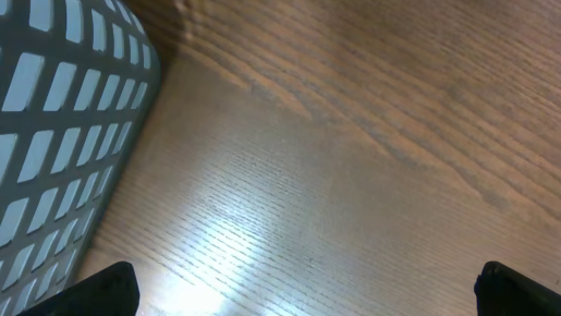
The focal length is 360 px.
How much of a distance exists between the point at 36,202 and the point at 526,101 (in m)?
0.35

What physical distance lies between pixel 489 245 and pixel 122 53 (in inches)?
12.56

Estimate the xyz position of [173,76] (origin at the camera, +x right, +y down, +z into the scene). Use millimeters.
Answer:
(-91, -70, 309)

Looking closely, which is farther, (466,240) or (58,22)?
(466,240)

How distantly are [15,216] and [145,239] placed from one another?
0.507 feet

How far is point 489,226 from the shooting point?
29.4 centimetres

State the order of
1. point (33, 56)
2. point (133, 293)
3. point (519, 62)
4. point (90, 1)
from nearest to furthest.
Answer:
1. point (133, 293)
2. point (33, 56)
3. point (90, 1)
4. point (519, 62)

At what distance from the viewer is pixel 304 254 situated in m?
0.31

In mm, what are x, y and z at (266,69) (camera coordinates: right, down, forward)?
(-11, -75, 301)

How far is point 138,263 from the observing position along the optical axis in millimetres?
330

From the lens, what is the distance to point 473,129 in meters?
0.29

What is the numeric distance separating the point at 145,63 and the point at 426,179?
240mm

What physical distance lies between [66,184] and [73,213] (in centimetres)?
3.7

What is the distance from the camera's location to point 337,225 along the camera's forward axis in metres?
0.31

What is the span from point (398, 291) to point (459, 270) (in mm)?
57

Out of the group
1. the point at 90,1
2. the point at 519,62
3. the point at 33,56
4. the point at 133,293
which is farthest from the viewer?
the point at 519,62

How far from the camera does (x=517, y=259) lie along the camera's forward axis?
0.29 metres

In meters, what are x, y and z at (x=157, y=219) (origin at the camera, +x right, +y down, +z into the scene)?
(-0.110, 0.055, 0.324)

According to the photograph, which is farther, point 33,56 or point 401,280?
point 401,280

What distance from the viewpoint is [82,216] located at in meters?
0.26

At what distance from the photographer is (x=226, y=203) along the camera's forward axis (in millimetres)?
316

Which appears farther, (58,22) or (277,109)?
(277,109)

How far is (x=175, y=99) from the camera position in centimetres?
31.1
